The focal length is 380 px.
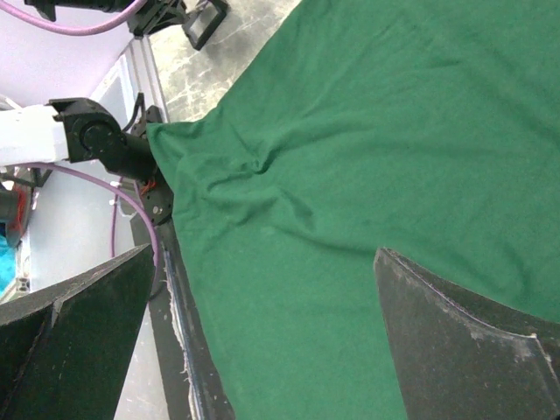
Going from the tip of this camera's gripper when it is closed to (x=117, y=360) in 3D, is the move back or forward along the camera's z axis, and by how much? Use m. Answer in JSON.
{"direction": "back", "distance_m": 0.033}

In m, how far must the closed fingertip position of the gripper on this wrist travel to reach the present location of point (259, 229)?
0.27

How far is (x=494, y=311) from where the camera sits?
0.08 metres

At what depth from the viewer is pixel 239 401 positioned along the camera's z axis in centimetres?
39.6

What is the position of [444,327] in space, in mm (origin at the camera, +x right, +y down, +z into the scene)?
(38, 27, 88)

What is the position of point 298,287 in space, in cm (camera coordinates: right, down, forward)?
(1.9, 7.7, 37.7)

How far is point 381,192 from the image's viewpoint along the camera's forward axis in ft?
1.13

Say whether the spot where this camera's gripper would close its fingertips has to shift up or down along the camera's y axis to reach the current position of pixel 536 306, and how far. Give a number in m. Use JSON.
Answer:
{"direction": "down", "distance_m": 0.047}

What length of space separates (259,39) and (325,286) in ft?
1.08

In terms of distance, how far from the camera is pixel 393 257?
0.421 ft

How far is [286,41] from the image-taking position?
0.45m

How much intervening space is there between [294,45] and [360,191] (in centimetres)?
20.2

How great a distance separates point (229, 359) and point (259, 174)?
207 mm

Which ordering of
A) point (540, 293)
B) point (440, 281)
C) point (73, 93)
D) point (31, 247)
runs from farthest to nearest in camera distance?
1. point (31, 247)
2. point (73, 93)
3. point (540, 293)
4. point (440, 281)

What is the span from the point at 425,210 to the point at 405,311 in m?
0.22

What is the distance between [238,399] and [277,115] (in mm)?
314

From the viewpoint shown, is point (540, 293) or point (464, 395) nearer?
point (464, 395)

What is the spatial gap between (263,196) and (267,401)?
0.21 metres

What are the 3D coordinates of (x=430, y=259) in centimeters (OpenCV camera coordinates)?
(12.0, 3.9, 30.2)

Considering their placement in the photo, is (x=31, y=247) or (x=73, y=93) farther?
(x=31, y=247)

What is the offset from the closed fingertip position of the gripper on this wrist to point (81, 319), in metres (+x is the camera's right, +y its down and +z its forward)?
(-0.043, 0.010, -0.054)

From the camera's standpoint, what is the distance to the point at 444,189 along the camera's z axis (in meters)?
0.31

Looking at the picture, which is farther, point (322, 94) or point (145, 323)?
point (145, 323)

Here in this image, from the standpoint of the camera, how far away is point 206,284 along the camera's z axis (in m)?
0.46

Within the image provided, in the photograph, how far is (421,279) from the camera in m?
0.10

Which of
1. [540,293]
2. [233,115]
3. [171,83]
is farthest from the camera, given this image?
[171,83]

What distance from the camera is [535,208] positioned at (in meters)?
0.27
